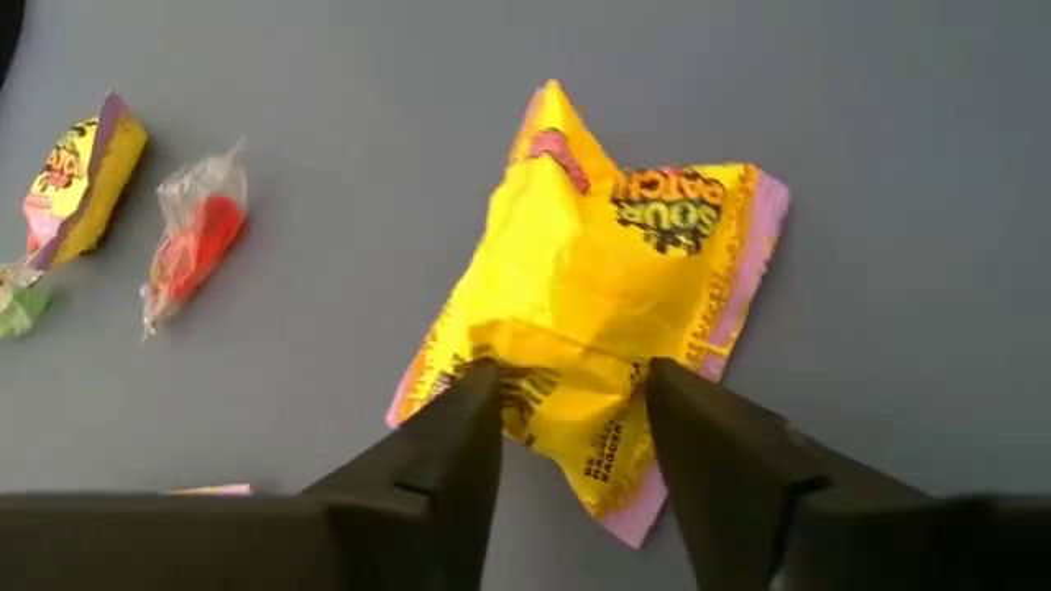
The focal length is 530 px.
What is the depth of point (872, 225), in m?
0.103
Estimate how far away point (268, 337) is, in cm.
16.8
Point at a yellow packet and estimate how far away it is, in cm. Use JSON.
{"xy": [82, 179], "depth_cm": 22.2}
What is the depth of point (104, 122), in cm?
22.1
